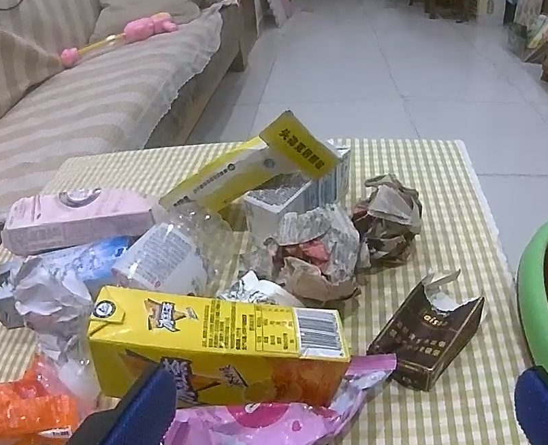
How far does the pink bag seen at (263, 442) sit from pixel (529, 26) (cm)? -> roughly 275 cm
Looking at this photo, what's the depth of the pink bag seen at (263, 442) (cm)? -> roughly 18 cm
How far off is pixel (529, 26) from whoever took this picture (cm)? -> roughly 202 cm
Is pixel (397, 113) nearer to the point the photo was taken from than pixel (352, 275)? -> no
